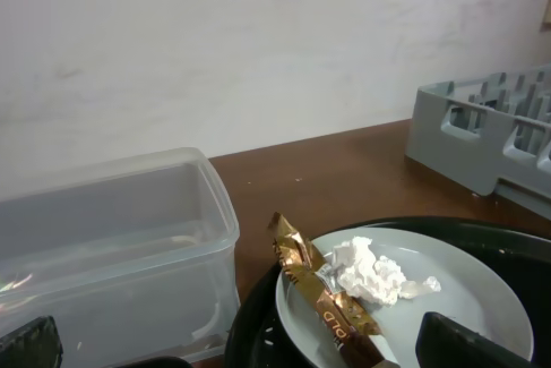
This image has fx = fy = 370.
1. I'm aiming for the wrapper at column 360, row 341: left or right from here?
right
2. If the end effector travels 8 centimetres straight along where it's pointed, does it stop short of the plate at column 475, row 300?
Yes
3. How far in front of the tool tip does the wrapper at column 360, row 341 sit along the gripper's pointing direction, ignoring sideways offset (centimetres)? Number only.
12.1
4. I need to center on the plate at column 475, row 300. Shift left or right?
right
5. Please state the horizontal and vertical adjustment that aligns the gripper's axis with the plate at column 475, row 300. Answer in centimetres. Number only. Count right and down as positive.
19.9, 13.7
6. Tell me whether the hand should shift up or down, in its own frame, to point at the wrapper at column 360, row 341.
down
